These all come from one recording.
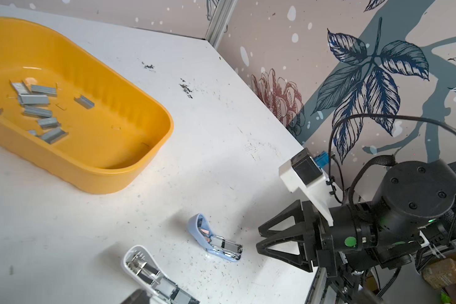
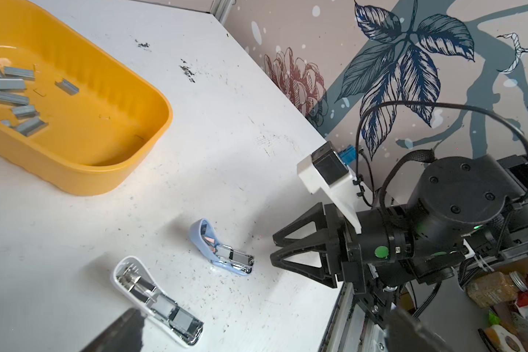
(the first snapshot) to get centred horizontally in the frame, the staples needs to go right.
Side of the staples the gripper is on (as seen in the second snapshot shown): right
